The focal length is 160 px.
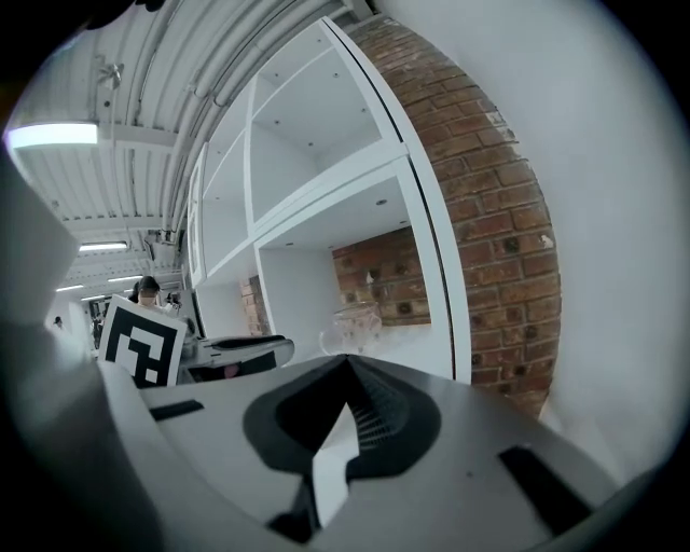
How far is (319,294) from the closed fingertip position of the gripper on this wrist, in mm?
293

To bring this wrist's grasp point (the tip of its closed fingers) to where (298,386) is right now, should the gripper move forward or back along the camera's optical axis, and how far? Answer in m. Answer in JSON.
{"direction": "back", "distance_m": 0.043}

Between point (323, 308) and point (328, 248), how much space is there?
15.5 cm

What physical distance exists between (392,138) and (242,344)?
0.297 metres

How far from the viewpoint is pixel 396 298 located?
47.0cm

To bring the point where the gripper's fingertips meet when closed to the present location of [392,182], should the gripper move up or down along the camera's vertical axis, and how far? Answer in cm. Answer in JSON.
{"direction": "up", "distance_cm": 15.0}

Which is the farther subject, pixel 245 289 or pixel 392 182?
pixel 245 289

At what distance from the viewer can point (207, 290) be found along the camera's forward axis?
69.6cm

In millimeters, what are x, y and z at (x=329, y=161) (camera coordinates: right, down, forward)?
(-57, -364, 454)

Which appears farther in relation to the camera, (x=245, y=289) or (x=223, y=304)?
(x=245, y=289)

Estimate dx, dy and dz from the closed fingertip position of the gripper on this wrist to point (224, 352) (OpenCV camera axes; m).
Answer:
(-0.113, 0.022, 0.022)

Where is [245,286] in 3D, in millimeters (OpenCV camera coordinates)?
(-670, 71, 964)

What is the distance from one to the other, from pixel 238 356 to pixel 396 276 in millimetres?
421

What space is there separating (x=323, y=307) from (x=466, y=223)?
421 millimetres

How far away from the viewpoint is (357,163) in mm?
158

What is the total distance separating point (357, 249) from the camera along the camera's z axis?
0.518m

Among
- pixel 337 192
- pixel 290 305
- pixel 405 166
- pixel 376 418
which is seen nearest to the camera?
pixel 376 418

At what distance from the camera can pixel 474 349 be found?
14.17 inches

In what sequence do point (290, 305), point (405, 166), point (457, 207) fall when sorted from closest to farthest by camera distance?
1. point (405, 166)
2. point (290, 305)
3. point (457, 207)

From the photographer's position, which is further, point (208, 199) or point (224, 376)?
point (208, 199)

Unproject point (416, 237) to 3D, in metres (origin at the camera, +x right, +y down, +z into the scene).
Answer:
(0.063, -0.035, 0.140)

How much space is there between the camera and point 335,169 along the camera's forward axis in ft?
0.566

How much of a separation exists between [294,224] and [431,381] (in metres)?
0.226

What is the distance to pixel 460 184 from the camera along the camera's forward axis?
1.121 ft

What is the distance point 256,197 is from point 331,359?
0.329 meters

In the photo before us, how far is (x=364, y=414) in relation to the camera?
0.261 ft

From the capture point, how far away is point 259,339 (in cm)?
18.9
